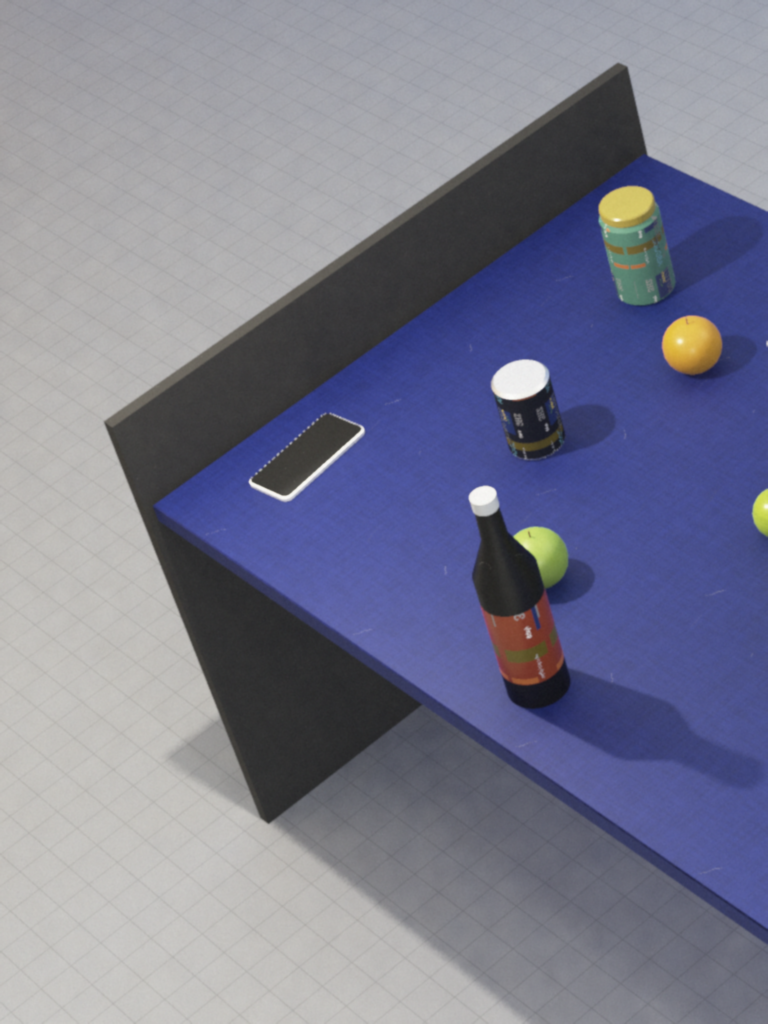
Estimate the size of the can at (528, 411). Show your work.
Real span ≈ 12.6 cm
Edges: (515, 362), (541, 458)
Span in pixels = √((541 - 515)² + (458 - 362)²) = 99 px
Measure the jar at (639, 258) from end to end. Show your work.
Real span ≈ 15.9 cm
Edges: (622, 188), (650, 304)
Span in pixels = √((650 - 622)² + (304 - 188)²) = 119 px
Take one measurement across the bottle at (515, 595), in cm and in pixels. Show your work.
Real span ≈ 7.5 cm
Edges: (481, 606), (544, 587)
Span in pixels = √((544 - 481)² + (606 - 587)²) = 66 px
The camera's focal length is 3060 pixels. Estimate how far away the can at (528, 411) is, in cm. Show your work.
Distance = focal length × real span / span in pixels = 3060 × 12.6 / 99 = 389.5 cm
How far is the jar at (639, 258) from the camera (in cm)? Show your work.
Distance = focal length × real span / span in pixels = 3060 × 15.9 / 119 = 408.9 cm
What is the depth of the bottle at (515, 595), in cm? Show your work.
Distance = focal length × real span / span in pixels = 3060 × 7.5 / 66 = 347.7 cm
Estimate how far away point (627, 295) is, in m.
4.050
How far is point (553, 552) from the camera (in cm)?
365.4
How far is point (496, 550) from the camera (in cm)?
341.3
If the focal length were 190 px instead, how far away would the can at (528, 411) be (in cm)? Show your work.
Distance = focal length × real span / span in pixels = 190 × 12.6 / 99 = 24.2 cm
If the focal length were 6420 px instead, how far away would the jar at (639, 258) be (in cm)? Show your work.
Distance = focal length × real span / span in pixels = 6420 × 15.9 / 119 = 857.8 cm
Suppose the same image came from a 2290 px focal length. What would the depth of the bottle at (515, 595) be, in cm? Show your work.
Distance = focal length × real span / span in pixels = 2290 × 7.5 / 66 = 260.2 cm
